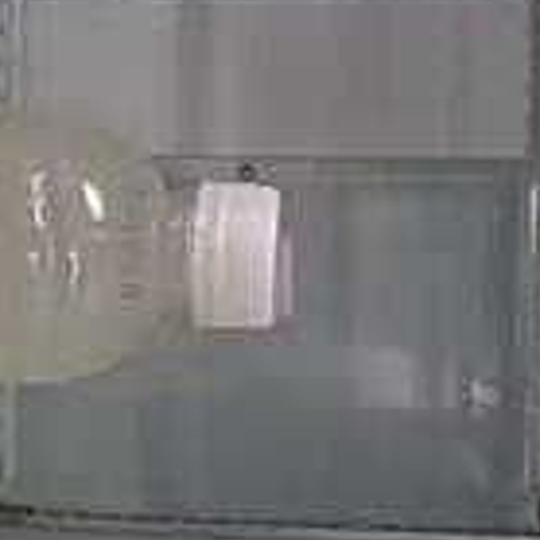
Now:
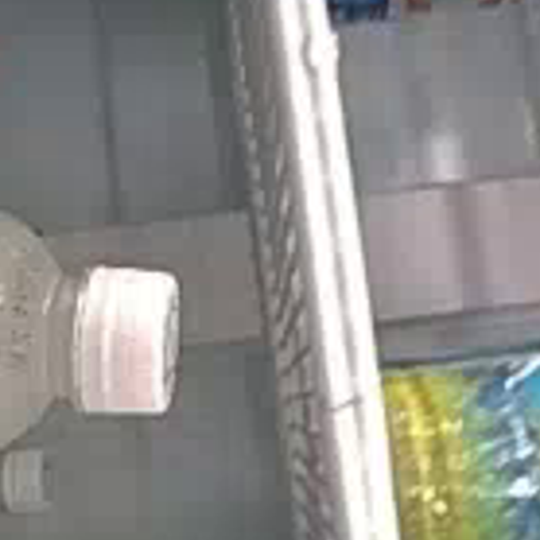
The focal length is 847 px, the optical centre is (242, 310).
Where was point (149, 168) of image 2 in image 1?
out of view
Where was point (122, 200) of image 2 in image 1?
out of view
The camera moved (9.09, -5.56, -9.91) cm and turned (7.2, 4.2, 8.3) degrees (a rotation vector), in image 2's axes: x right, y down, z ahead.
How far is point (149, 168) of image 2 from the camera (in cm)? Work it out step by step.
Same point in image 1: out of view, so can't triangulate
Depth ≈ 57.7 cm
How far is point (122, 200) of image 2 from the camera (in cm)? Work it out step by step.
Same point in image 1: out of view, so can't triangulate
Depth ≈ 57.5 cm
